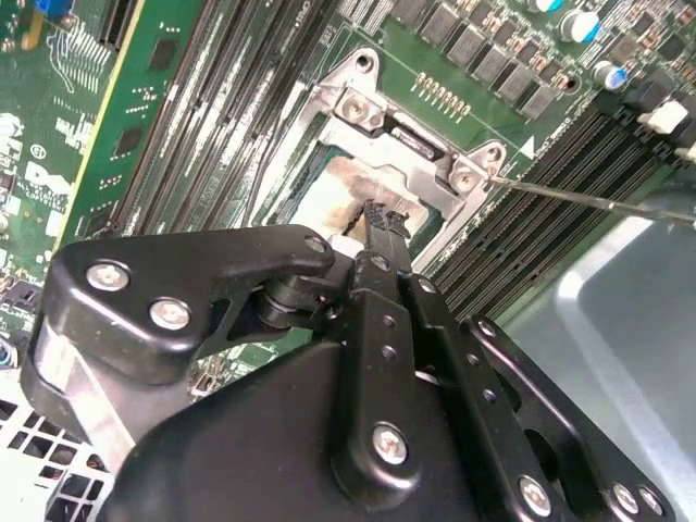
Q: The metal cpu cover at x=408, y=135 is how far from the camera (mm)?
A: 147 mm
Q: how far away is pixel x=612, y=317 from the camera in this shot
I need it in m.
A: 0.161 m
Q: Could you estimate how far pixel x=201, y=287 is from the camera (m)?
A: 0.077 m
